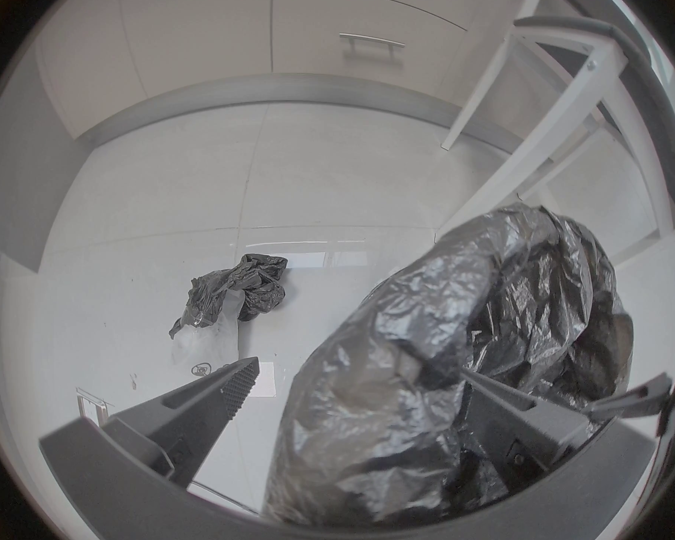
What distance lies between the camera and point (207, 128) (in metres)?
0.388

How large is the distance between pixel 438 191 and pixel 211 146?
1.825 feet

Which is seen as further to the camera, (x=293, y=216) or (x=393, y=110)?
(x=393, y=110)

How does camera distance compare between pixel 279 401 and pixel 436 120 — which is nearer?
pixel 279 401

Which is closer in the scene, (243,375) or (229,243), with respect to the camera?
(243,375)

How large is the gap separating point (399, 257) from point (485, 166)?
0.539m

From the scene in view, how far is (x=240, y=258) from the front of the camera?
0.288 meters

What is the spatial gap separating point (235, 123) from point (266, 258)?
43.8 centimetres

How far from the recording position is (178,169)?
0.332m

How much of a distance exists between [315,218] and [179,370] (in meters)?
0.299

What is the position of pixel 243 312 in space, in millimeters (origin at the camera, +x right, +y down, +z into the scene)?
(-128, 57, 245)

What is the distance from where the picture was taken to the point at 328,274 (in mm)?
300

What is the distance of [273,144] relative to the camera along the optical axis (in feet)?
1.269

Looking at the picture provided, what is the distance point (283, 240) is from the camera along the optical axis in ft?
1.013

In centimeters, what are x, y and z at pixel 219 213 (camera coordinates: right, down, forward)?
(-21.3, -10.1, 30.9)

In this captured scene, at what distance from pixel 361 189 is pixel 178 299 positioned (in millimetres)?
381

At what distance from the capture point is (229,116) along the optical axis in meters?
0.413

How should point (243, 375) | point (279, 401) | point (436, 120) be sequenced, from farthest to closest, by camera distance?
point (436, 120), point (279, 401), point (243, 375)

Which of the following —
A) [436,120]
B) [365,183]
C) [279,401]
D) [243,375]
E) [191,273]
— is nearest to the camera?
[243,375]

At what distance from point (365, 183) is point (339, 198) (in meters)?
0.074

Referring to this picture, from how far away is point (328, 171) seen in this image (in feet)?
1.231

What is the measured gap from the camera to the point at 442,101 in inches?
16.89

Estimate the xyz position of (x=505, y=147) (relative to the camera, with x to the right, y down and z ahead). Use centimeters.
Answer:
(73.1, -53.7, 57.1)
